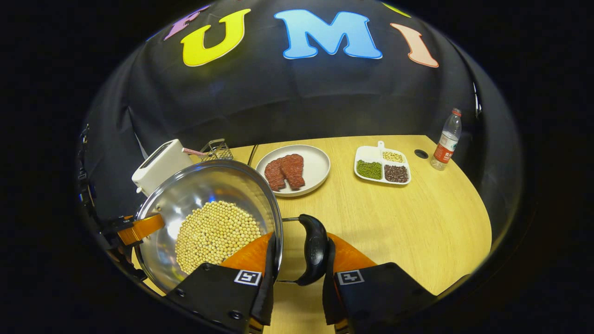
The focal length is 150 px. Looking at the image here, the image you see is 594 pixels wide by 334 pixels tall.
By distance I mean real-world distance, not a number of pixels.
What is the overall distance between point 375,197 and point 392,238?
11.9 centimetres

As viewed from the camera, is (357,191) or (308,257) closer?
(308,257)

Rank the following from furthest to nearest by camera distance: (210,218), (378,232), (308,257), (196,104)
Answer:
(196,104) > (378,232) > (210,218) > (308,257)

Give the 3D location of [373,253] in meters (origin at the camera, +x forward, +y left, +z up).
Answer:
(0.206, -0.136, -0.171)

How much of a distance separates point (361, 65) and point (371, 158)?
376mm

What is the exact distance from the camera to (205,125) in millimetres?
530

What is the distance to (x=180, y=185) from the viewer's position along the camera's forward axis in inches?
8.25

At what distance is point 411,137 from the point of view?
496 mm

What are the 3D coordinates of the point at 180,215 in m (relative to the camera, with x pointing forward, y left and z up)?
(0.207, 0.224, -0.095)

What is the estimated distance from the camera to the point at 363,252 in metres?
0.215

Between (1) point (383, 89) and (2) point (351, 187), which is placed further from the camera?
(1) point (383, 89)

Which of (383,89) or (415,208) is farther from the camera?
(383,89)

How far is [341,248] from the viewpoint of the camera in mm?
100

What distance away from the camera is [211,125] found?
0.534 m

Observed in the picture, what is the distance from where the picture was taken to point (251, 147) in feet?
1.853

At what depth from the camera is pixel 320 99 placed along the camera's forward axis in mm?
470

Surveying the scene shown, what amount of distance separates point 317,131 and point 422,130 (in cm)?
50.7

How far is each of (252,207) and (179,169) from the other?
368 millimetres

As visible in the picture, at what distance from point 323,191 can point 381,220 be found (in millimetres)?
158

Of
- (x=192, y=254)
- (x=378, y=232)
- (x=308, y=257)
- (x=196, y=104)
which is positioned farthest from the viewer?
(x=196, y=104)

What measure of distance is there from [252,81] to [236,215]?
1.596 feet

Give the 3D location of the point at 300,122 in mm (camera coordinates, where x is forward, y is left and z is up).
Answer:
(534, -9, 207)

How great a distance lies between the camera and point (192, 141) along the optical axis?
1.866 feet
